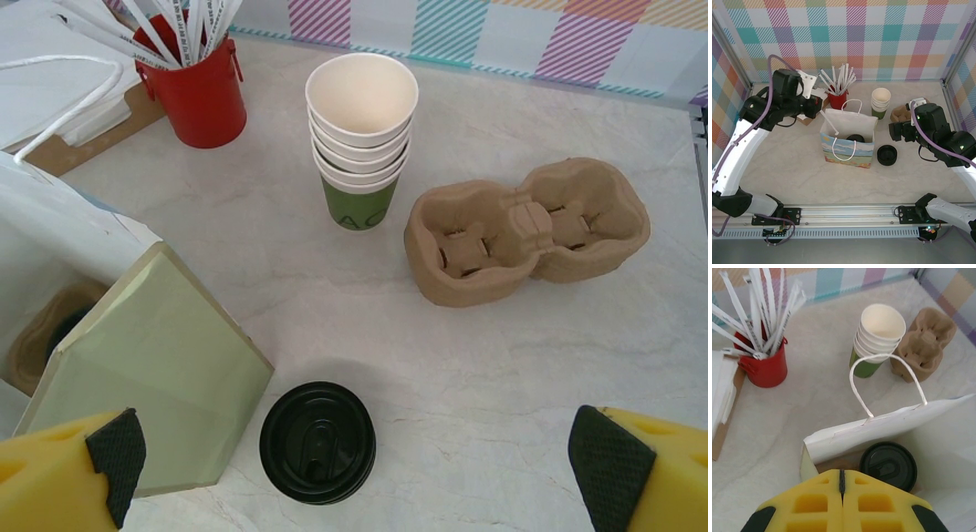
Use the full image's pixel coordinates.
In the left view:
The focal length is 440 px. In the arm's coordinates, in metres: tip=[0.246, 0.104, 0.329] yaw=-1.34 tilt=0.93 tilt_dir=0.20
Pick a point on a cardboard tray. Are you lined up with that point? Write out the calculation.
Cardboard tray: pixel (529, 231)
Where the gripper would land, going straight down: (342, 473)
Gap right in the image ≈ 0.164 m
Gap up in the image ≈ 0.192 m
Image right, in the arm's axes = (cos(yaw), sin(yaw)) = (cos(-1.34), sin(-1.34)) = (0.229, -0.973)
Image up, in the arm's axes = (-sin(yaw), cos(yaw)) = (0.973, 0.229)
Move = gap right · image right + gap up · image up = 0.164 · (0.229, -0.973) + 0.192 · (0.973, 0.229) = (0.224, -0.116) m
Goal = tip + move = (0.246, 0.104) + (0.224, -0.116) = (0.470, -0.012) m
Distance to move = √(0.224² + (-0.116)²) = 0.252 m
Lined up (within 0.02 m)? 0.252 ≥ 0.02, so no
